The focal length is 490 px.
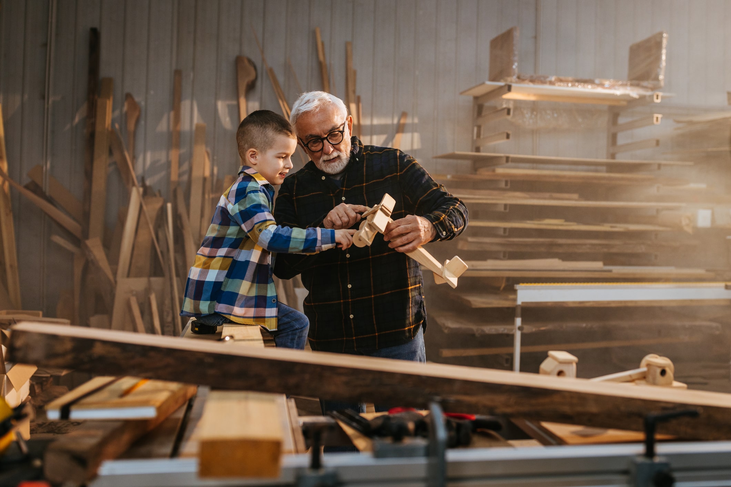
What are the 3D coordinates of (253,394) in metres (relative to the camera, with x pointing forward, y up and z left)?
(0.95, -0.29, 0.21)

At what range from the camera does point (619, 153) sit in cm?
508

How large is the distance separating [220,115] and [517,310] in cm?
296

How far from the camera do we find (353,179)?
2.00 meters

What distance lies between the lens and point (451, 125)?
4.77m

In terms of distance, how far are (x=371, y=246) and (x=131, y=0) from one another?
3.56m

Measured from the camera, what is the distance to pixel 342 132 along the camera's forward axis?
6.30ft

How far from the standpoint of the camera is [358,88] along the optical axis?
15.0 feet

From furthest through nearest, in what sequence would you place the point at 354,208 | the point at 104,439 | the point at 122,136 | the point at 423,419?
1. the point at 122,136
2. the point at 354,208
3. the point at 423,419
4. the point at 104,439

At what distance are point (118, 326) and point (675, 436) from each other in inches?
153

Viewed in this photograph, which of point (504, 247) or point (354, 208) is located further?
point (504, 247)

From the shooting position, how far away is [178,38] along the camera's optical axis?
4.21 meters

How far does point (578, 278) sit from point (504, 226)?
886mm

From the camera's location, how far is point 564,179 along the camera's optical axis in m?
4.34

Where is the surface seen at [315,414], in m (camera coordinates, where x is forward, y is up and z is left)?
(3.55, -1.23, 0.36)

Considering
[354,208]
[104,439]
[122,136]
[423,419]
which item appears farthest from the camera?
[122,136]

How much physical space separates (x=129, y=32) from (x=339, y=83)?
1800mm

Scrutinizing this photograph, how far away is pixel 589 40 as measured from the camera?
5.01m

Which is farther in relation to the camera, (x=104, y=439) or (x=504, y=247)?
(x=504, y=247)

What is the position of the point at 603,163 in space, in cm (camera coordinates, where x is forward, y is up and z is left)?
(453, 73, -218)

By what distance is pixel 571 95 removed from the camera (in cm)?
430

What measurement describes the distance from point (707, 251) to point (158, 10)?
574 centimetres

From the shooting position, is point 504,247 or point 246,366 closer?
point 246,366
